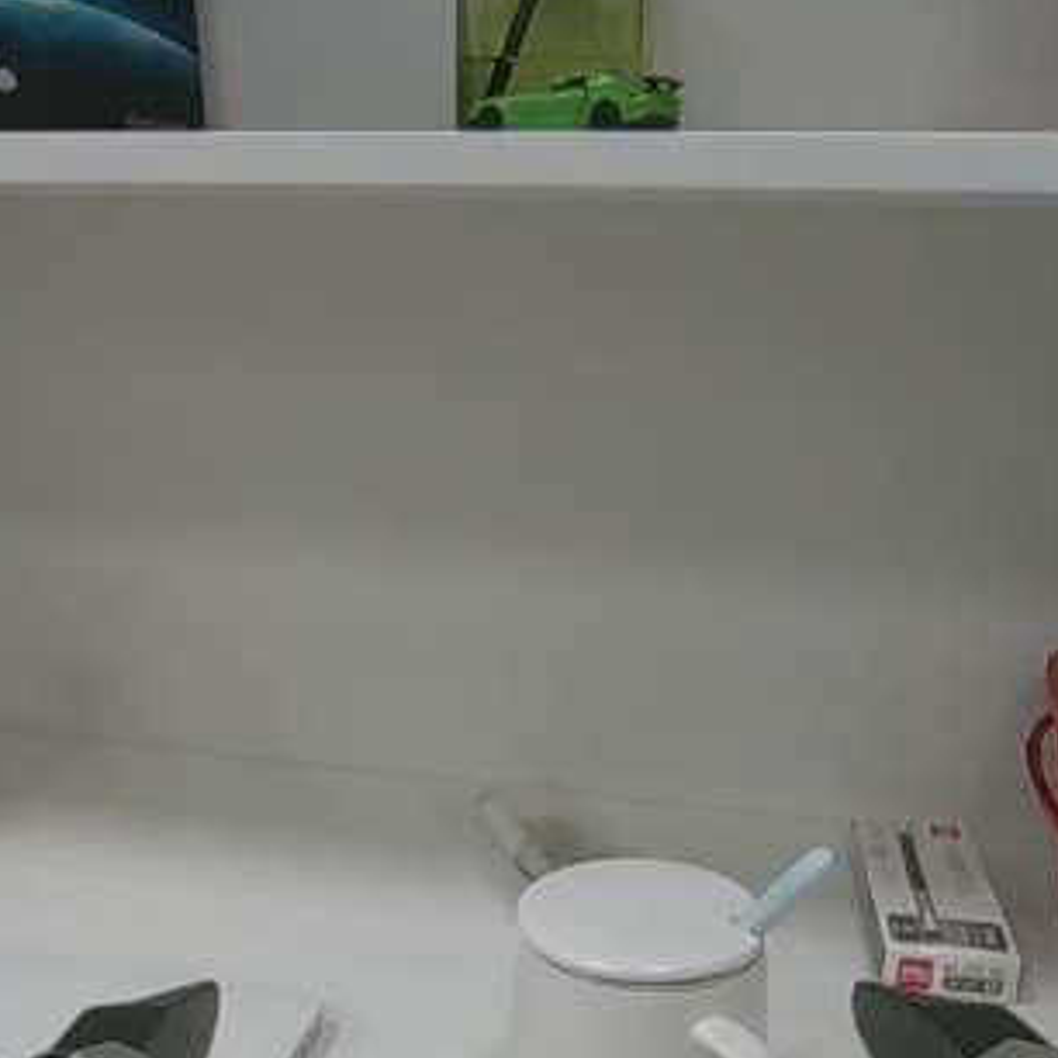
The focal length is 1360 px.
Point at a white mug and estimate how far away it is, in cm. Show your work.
Pixel: (644, 987)
Edges: (516, 994), (765, 994)
Apparent size = 765 - 516 = 249 px
Real size ≈ 8.0 cm
Depth = focal length * real size / apparent size = 1360 * 8.0 / 249 = 43.7 cm
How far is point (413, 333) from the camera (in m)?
0.734
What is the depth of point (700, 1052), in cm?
42.5
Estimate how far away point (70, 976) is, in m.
0.574
